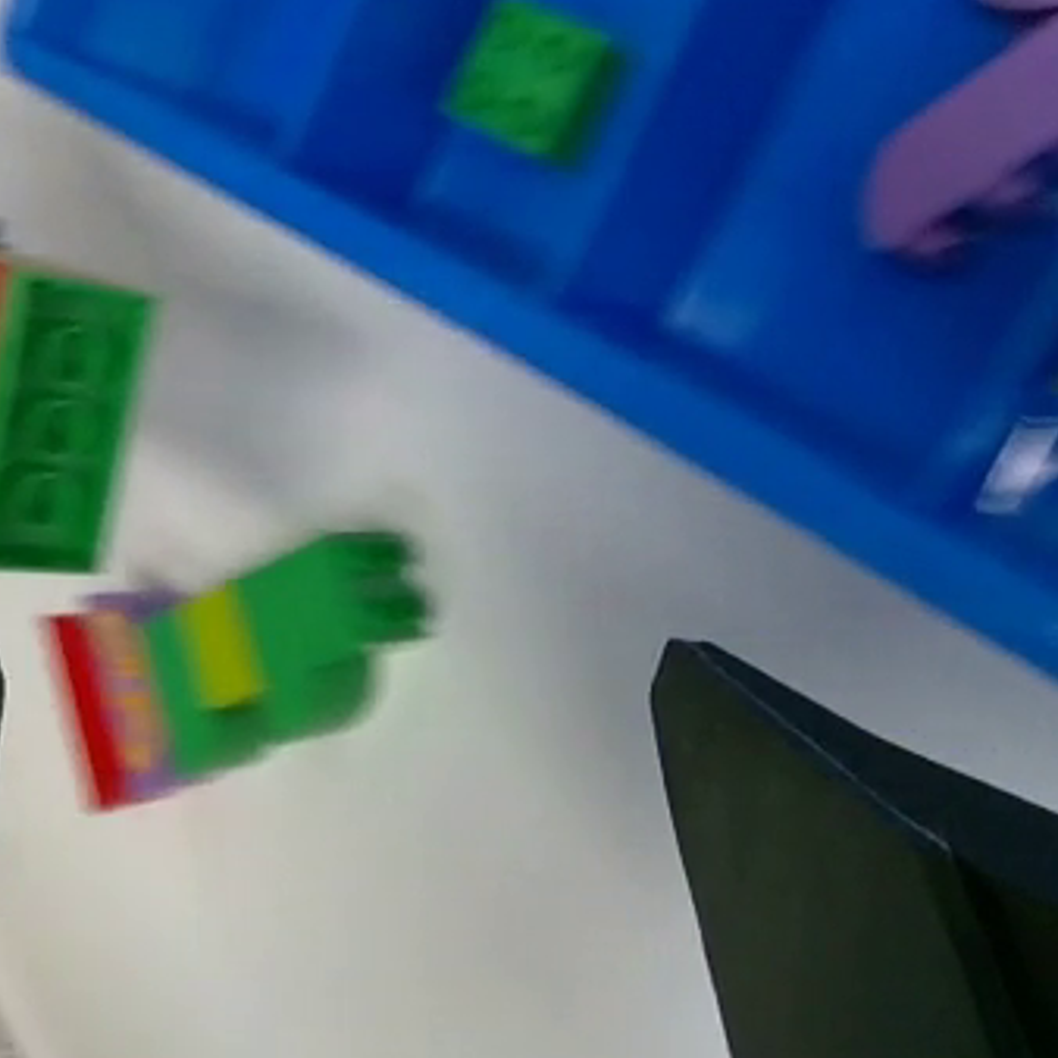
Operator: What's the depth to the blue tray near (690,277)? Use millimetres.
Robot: 287 millimetres
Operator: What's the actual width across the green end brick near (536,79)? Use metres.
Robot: 0.036 metres
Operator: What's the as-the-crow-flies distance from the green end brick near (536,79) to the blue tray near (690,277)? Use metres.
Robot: 0.061 metres
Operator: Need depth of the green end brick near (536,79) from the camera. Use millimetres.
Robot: 297 millimetres
